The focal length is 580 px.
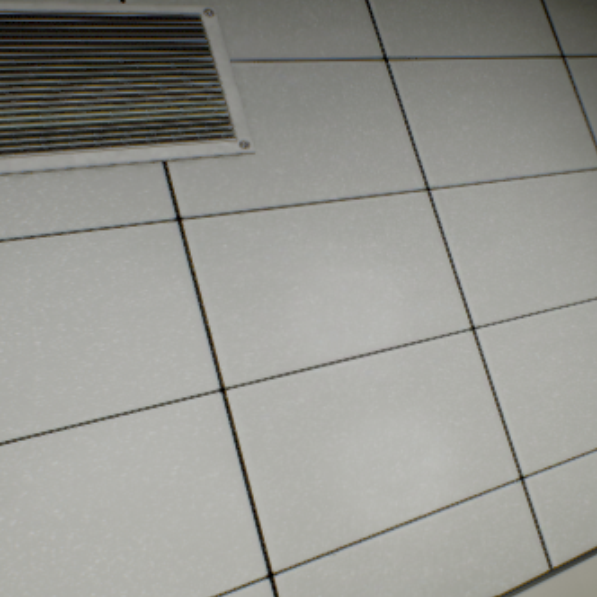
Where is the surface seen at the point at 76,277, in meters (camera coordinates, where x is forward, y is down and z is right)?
(1.53, -0.05, -0.55)

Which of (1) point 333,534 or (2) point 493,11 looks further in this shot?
(2) point 493,11

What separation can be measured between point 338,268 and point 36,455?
0.93 m

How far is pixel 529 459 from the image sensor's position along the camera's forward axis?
171 cm

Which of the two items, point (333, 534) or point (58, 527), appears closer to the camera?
point (58, 527)

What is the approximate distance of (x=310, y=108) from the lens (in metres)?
1.87

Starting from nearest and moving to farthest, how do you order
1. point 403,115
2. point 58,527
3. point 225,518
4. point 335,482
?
point 58,527 → point 225,518 → point 335,482 → point 403,115

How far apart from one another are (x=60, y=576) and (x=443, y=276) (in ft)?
4.34

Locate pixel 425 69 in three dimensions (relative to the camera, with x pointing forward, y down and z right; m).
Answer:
(2.06, -0.80, 0.46)

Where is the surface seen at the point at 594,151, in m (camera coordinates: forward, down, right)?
(2.18, -0.56, 1.16)

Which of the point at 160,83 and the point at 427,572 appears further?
the point at 160,83

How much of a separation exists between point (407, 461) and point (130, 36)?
1451 millimetres

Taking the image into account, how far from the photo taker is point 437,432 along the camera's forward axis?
166 centimetres

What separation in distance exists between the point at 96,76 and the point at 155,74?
0.52ft

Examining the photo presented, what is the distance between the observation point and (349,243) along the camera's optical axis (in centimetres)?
177

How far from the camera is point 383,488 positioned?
61.6 inches

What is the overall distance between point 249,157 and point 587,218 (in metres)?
1.26

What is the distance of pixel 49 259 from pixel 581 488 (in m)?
1.69

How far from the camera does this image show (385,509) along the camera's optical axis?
1.55 meters

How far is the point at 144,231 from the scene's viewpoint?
5.28 ft

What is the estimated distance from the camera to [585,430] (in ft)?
5.89

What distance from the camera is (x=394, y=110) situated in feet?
6.44

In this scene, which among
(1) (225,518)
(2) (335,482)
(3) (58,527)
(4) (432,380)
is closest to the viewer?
(3) (58,527)
